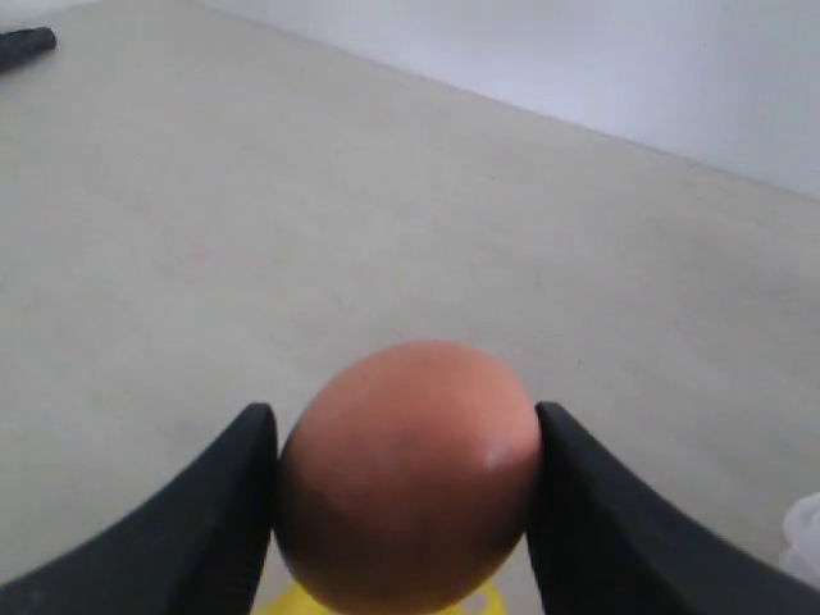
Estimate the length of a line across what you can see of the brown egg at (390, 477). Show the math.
Physical size ≈ 4.1 cm
Edge pixels: (278, 477), (536, 477)
Size in pixels = 536 - 278 = 258 px
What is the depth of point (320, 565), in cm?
9.4
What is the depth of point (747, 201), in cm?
45.5
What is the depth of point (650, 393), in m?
0.306
